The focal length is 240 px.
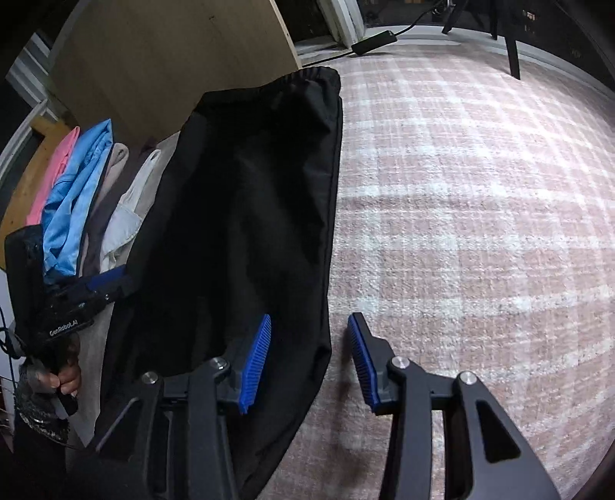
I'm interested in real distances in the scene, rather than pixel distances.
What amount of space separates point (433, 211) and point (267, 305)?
0.365ft

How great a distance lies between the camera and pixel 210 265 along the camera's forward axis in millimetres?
160

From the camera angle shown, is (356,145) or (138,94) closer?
(356,145)

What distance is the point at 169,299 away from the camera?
16.6 cm

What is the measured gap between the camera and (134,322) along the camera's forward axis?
167 millimetres

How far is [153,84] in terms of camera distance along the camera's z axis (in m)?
0.254

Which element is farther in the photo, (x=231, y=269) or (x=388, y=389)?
(x=231, y=269)

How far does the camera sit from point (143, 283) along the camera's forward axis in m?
0.183

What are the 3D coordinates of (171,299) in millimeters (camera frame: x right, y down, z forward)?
(-108, 33, 165)

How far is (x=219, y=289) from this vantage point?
0.486 feet

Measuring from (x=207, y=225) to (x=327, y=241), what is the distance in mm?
102

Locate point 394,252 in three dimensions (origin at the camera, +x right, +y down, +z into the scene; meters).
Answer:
(0.049, -0.003, 0.125)

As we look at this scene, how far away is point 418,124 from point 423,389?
18.0 centimetres

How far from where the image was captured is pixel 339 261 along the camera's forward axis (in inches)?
5.29

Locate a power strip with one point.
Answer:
(375, 40)

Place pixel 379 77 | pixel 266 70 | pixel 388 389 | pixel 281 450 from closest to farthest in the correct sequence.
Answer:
pixel 388 389 → pixel 281 450 → pixel 379 77 → pixel 266 70

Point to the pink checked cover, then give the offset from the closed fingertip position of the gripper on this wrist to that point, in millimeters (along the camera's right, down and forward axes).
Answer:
(481,215), offset (103, -61, -17)

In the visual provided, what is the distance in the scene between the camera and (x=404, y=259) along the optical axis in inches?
4.79

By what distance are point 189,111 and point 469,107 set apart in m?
0.398
